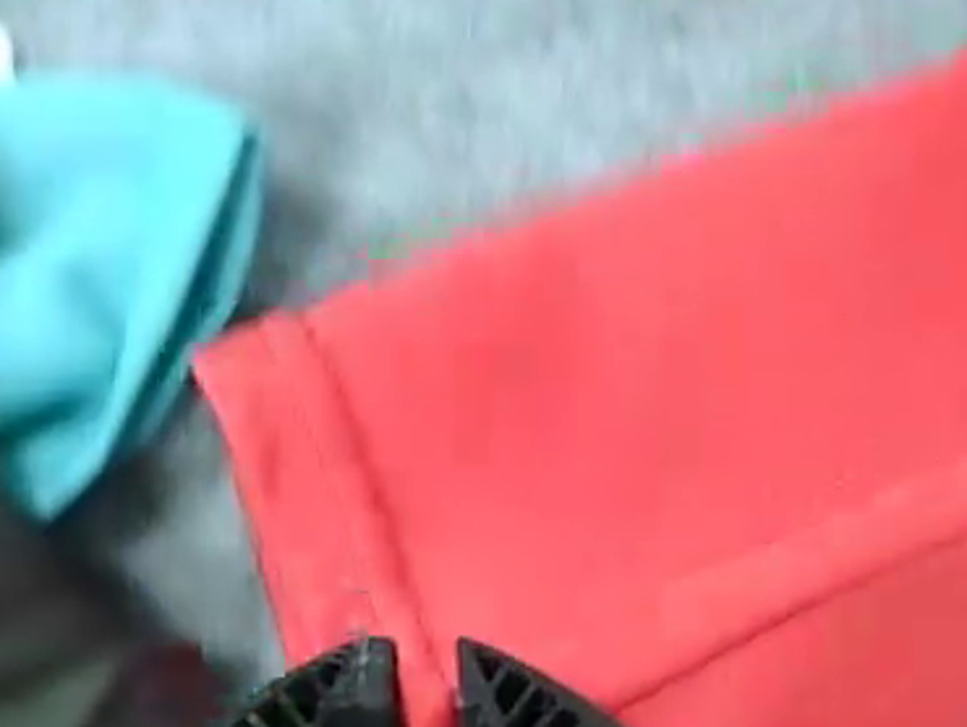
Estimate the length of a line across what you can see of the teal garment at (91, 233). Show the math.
True size ≈ 7.1 cm
Edge pixels: (76, 500), (101, 74)
Size in the image = √((101 - 76)² + (500 - 74)²) = 427 px
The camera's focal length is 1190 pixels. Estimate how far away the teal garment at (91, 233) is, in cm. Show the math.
Depth = focal length × true size / size in the image = 1190 × 7.1 / 427 = 19.8 cm
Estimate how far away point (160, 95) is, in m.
0.189
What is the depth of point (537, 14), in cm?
20.4
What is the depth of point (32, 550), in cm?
17.7
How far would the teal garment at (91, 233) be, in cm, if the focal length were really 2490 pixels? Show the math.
Depth = focal length × true size / size in the image = 2490 × 7.1 / 427 = 41.4 cm
